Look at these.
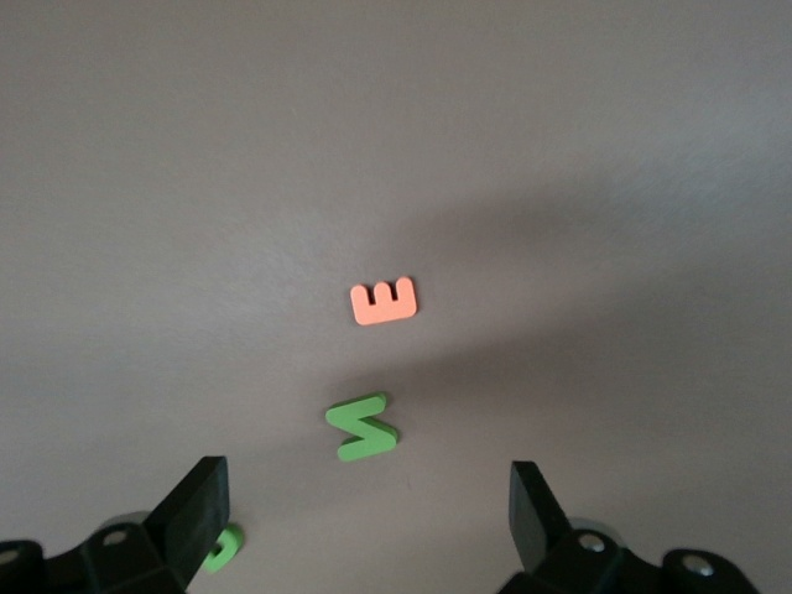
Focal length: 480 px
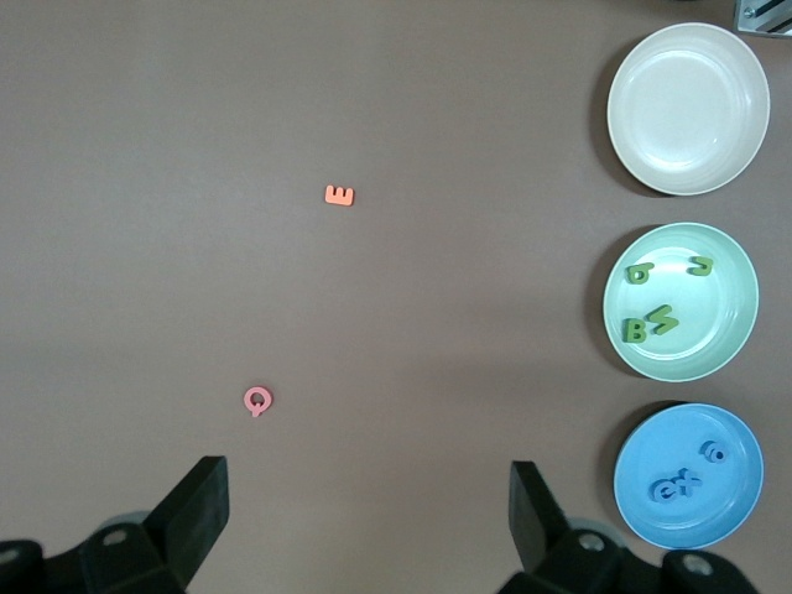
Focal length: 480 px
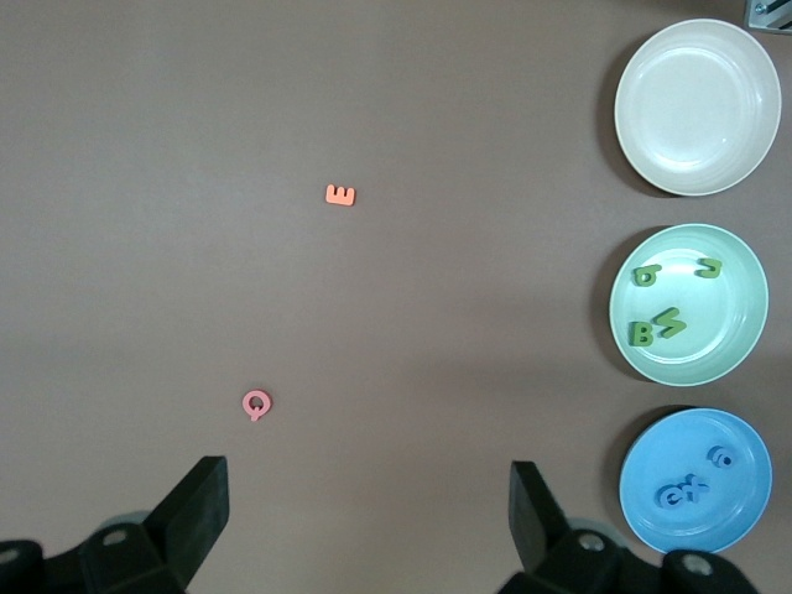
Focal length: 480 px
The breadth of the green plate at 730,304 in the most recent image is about 7.8 in.
